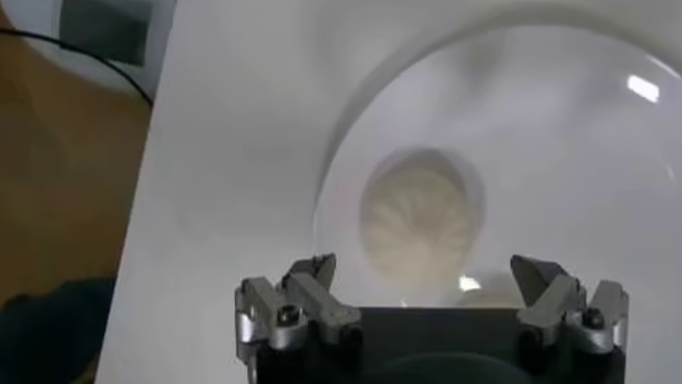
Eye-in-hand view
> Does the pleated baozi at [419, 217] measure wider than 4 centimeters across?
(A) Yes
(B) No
(A)
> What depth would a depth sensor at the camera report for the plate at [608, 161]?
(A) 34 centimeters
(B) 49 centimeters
(A)
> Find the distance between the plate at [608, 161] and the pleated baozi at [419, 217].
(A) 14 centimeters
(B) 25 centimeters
(A)
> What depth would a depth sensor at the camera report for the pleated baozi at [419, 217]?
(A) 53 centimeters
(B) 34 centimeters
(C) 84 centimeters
(B)
